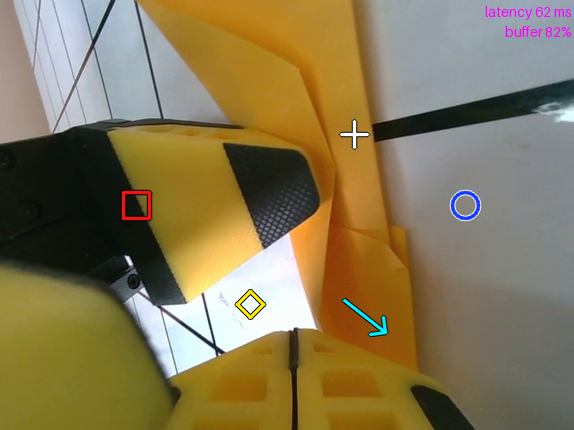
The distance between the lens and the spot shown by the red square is 105 millimetres.
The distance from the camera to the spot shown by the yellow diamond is 153 millimetres.
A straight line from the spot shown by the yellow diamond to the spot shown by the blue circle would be 106 millimetres long.
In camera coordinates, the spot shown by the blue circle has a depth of 69 millimetres.
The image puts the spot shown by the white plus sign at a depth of 84 millimetres.
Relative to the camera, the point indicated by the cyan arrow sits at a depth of 88 millimetres.
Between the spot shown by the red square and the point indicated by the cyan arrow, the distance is 78 millimetres.
